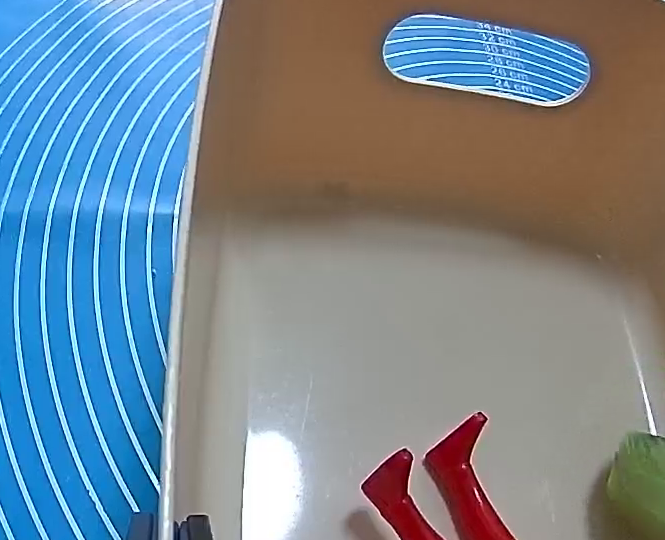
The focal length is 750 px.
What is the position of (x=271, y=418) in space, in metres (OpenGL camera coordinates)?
(-0.020, -0.049, -0.242)

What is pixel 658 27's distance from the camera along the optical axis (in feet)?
0.813

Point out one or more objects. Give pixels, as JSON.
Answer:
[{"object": "bin", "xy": [187, 261]}]

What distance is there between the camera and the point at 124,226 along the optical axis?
277mm

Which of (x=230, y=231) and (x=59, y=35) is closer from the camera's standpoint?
(x=230, y=231)

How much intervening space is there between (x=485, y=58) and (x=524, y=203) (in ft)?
0.393

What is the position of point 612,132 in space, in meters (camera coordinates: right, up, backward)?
(0.114, 0.056, -0.283)

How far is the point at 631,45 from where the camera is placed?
256 mm

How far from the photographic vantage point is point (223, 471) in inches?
8.87

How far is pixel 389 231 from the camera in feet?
0.973

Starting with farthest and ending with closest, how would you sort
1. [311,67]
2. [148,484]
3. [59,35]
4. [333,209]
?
[59,35]
[333,209]
[311,67]
[148,484]

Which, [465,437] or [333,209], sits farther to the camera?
[333,209]

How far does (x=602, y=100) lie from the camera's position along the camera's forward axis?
275mm

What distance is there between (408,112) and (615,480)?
15.1 centimetres

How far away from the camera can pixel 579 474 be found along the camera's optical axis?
256 millimetres

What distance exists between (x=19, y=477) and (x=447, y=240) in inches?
7.31

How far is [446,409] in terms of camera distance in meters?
0.260

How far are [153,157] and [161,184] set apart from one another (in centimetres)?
1.6
